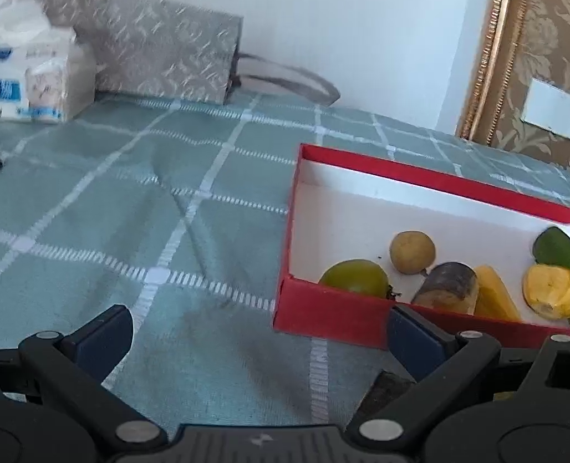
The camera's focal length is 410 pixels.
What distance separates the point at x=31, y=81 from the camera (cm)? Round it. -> Approx. 34 cm.
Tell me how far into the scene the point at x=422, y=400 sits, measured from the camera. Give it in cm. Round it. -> Approx. 7 cm.
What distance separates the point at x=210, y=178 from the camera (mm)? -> Approx. 330 mm.
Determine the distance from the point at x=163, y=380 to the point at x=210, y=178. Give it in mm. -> Approx. 200 mm.
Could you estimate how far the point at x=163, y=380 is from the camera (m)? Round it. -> Approx. 0.16 m.
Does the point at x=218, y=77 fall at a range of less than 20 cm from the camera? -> No.
